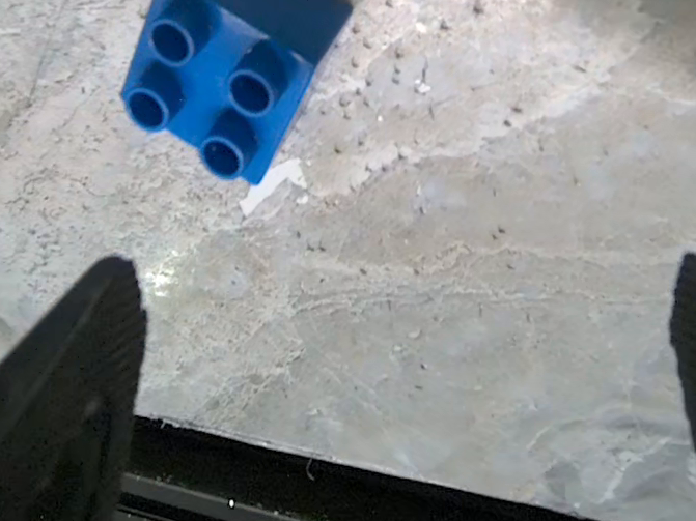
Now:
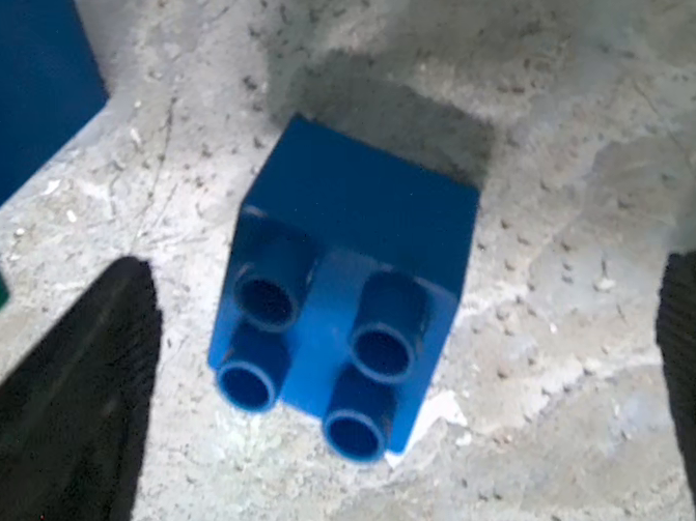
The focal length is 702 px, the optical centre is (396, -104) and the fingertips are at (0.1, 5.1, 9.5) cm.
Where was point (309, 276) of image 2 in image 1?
[205, 33]
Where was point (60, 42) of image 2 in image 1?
out of view
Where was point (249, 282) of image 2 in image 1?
[158, 26]
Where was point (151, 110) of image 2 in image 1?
out of view
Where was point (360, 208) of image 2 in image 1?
out of view
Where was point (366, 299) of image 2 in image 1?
[245, 57]
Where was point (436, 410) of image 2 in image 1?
[284, 173]
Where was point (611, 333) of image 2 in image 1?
[422, 127]
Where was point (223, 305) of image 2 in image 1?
[134, 57]
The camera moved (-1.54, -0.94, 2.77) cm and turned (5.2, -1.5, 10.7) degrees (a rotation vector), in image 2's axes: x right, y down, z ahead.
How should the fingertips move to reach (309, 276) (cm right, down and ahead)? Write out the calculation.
In image 1: (205, 33)
Lens distortion: small, but non-square pixels can throw off triangulation
Depth ≈ 9.4 cm
Right of the camera ≈ -1.2 cm
Down from the camera ≈ 4.8 cm
Offset = (right, down, depth) − fingertips = (-1.2, 4.8, 9.4) − (0.1, 5.1, 9.5) = (-1.3, -0.3, -0.1) cm
Between the fingers? yes
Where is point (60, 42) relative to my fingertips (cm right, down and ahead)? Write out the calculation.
In image 1: out of view, so can't triangulate
Depth ≈ 10.9 cm
Right of the camera ≈ -5.2 cm
Down from the camera ≈ 2.1 cm
Offset = (right, down, depth) − fingertips = (-5.2, 2.1, 10.9) − (0.1, 5.1, 9.5) = (-5.3, -3.0, 1.4) cm
Between the fingers? no
